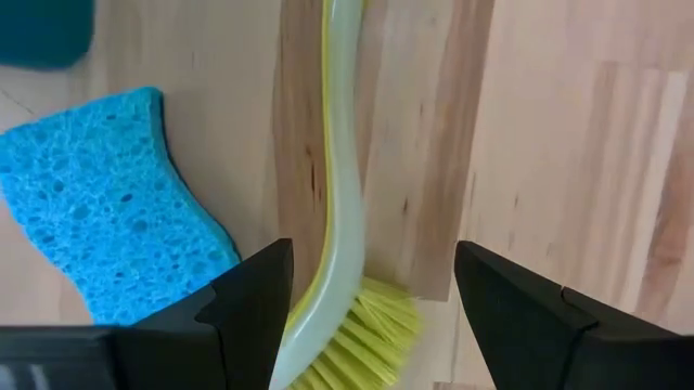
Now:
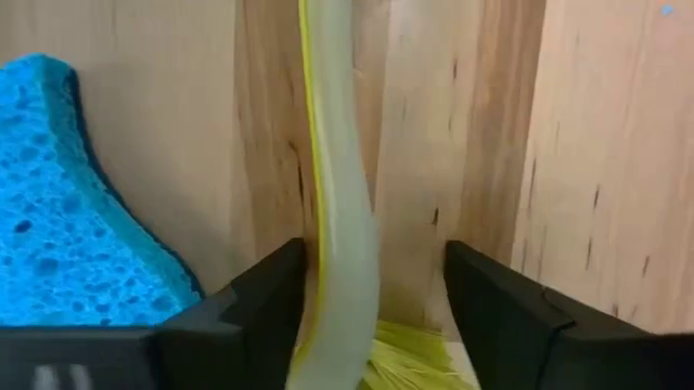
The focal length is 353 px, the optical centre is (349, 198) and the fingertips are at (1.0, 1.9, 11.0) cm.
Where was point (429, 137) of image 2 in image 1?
[403, 152]
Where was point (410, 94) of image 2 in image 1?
[391, 124]
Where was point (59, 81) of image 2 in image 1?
[155, 103]
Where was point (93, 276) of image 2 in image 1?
[170, 234]
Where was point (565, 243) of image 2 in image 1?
[494, 232]
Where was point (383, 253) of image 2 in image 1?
[368, 229]
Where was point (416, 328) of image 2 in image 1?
[389, 283]
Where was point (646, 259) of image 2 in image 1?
[549, 245]
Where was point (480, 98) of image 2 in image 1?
[438, 129]
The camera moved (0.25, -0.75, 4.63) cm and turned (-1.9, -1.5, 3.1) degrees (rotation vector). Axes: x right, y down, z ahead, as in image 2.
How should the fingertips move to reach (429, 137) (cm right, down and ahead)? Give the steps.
Same point in image 1: (403, 152)
Lens distortion: small
Without the rotation = (403, 152) rotated by (1.9, 1.5, -3.1) degrees = (410, 137)
Parallax in x = 410 - 429 = -19 px
Pixels from centre = 410 - 349 = 61 px
Depth = (focal length · move right - pixels from centre · move ahead) / parallax = (353 · 0.25 - 61 · 4.63) / (-19) = (88.25 - 282.43) / (-19) = -194.18 / (-19) = 10.2 cm
Right of the camera = (x - centre x) · depth / focal length = (429 - 349) · 10.2 / 353 = 2.3 cm
Down from the camera = (y - centre y) · depth / focal length = (137 - 198) · 10.2 / 353 = -1.8 cm
Offset = (right, down, depth) - fingertips = (2.3, -1.8, 10.2) - (1.0, 1.9, 11.0) = (1.3, -3.7, -0.8) cm
Between the fingers? no
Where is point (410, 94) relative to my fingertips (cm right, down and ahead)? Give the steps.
Same point in image 1: (391, 124)
Lens distortion: small
Without the rotation = (391, 124) rotated by (1.9, 1.5, -3.1) degrees = (396, 109)
Parallax in y = 109 - 94 = 15 px
Pixels from centre = 109 - 198 = -89 px
Depth = (focal length · move down - pixels from centre · move ahead) / parallax = (353 · (-0.75) - (-89) · 4.63) / 15 = (-264.75 - (-412.07)) / 15 = 147.32 / 15 = 9.8 cm
Right of the camera = (x - centre x) · depth / focal length = (410 - 349) · 9.8 / 353 = 1.7 cm
Down from the camera = (y - centre y) · depth / focal length = (94 - 198) · 9.8 / 353 = -2.9 cm
Offset = (right, down, depth) - fingertips = (1.7, -2.9, 9.8) - (1.0, 1.9, 11.0) = (0.7, -4.8, -1.2) cm
Between the fingers? no
